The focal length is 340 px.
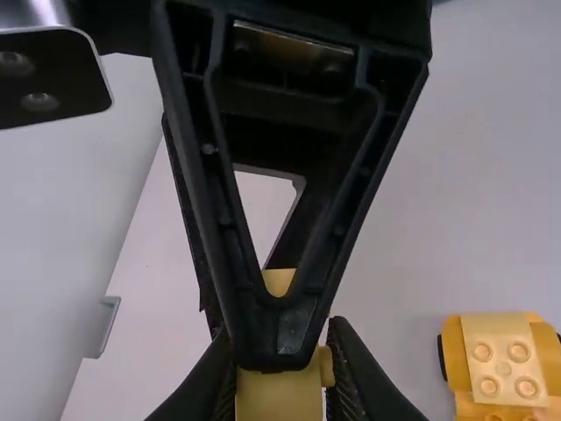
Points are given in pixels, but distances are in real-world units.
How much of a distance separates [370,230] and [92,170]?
353 mm

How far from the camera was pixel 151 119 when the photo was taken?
20.43 inches

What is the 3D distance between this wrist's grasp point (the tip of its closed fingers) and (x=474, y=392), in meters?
0.133

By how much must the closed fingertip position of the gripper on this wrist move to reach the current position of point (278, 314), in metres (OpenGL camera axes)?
(-0.003, 0.013, 0.023)

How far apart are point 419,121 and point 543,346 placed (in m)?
0.207

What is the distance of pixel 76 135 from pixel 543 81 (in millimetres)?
487

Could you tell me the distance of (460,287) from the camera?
23.2cm

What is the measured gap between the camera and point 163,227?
411mm

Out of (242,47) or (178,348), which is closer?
(242,47)

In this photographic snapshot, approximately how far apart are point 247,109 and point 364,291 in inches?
8.21

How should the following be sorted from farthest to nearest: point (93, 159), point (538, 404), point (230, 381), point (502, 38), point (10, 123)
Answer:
point (93, 159) > point (502, 38) > point (538, 404) > point (10, 123) > point (230, 381)

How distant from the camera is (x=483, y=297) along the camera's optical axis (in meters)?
0.223

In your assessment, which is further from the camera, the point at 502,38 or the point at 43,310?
the point at 43,310

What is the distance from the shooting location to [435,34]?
35.4 centimetres

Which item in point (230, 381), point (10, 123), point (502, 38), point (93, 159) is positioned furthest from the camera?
point (93, 159)

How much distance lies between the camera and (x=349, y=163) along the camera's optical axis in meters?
0.078

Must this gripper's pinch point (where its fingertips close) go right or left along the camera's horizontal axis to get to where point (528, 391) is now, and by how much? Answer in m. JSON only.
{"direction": "right", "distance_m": 0.115}

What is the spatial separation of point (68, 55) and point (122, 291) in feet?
1.141

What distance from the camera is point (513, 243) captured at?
9.06 inches

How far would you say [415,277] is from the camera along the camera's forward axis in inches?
9.79

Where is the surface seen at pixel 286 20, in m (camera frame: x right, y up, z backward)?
(0.000, 0.040, -0.070)

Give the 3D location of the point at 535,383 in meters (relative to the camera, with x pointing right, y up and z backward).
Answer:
(0.118, -0.081, -0.162)

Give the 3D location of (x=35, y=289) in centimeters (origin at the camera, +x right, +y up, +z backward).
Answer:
(-26.7, -8.0, -35.8)

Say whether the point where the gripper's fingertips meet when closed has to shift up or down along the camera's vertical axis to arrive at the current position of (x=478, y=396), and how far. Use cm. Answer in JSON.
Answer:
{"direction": "down", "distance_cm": 5.7}

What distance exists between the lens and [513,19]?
318 millimetres

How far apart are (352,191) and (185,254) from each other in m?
0.321

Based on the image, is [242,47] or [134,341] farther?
[134,341]
